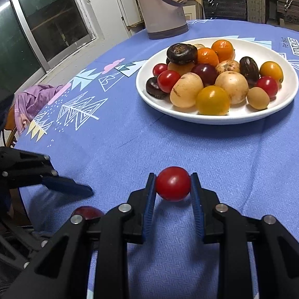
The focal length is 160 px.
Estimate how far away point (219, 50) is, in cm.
22.9
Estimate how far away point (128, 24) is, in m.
1.291
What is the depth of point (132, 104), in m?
0.256
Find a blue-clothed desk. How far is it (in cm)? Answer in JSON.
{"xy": [291, 165], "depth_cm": 13.1}
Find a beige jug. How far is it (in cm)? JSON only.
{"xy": [160, 1], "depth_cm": 37.5}
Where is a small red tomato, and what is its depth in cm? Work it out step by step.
Position in the image: (173, 183)
Edge pixels: (173, 166), (173, 201)
Span in pixels = 201 − 166 = 35 px
Real span ≈ 2.6 cm
Depth = focal length × real span / span in pixels = 160 × 2.6 / 35 = 11.9 cm
